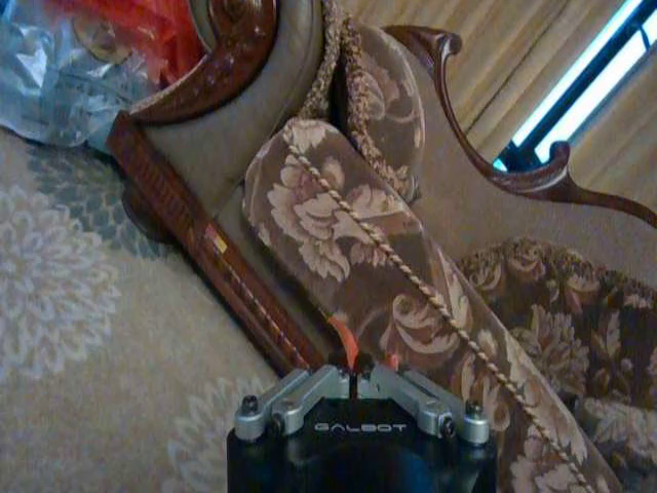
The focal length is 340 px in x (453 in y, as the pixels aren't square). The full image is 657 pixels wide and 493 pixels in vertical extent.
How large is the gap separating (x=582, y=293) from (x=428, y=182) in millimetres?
634

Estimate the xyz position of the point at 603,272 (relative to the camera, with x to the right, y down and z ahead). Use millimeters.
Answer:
(1009, 63, 1244)

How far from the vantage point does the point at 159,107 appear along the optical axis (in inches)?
27.98

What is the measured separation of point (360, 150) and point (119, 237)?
1.833 feet

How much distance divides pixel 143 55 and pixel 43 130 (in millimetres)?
236

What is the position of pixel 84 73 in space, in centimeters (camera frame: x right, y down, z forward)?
(-53.8, -28.6, 71.6)

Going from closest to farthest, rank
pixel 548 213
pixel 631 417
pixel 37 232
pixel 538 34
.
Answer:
pixel 37 232
pixel 631 417
pixel 548 213
pixel 538 34

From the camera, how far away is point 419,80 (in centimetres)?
142.6

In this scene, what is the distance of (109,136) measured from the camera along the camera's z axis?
74.8 cm

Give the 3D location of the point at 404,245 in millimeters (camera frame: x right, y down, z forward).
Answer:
(136, -6, 637)

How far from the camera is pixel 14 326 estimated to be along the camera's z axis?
20.10 inches

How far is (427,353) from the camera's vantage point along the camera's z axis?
24.87 inches

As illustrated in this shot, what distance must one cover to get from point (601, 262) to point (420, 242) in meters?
1.183

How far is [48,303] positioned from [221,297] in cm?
37.7

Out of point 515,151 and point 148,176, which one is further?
point 515,151

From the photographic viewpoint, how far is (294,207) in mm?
623

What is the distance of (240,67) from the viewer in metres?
0.662

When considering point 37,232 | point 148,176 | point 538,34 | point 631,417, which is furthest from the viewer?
point 538,34

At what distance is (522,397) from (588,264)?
2.867ft

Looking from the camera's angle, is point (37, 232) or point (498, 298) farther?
point (498, 298)

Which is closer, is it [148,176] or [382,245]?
[382,245]

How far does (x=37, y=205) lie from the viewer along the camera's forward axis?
647 mm

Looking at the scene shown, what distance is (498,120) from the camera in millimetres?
1866
